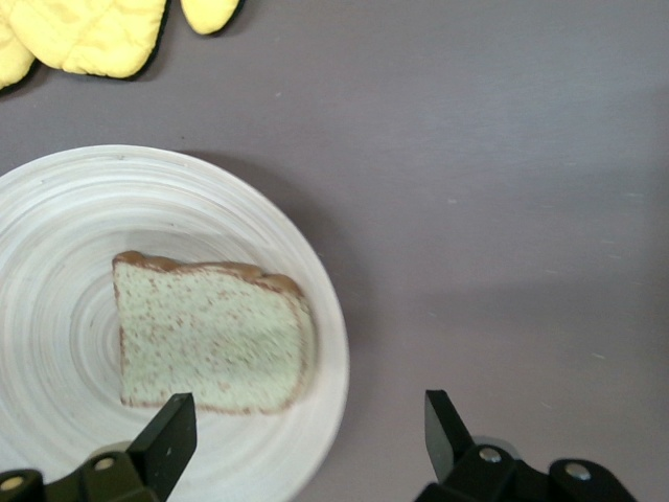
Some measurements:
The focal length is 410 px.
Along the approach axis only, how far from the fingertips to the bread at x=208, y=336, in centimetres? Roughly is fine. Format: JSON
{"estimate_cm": 12}

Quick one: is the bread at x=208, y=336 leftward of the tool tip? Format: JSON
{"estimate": true}

